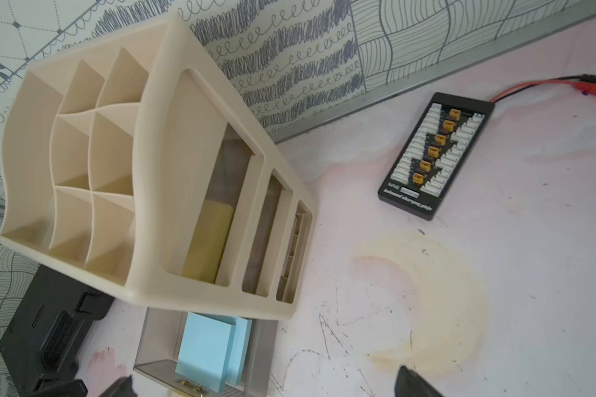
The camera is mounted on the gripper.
What's the end-to-end length of the black connector board at 431,157?
My estimate is 145 millimetres.
What's the distance from my viewpoint to the black connector board at 431,157?
I'd estimate 332 millimetres.
will need to grip the black connector board at 431,157, how wide is it
66 millimetres or so.
Give your best guess for how wide the cream organizer at 161,203 is.
I'd say 152 millimetres.
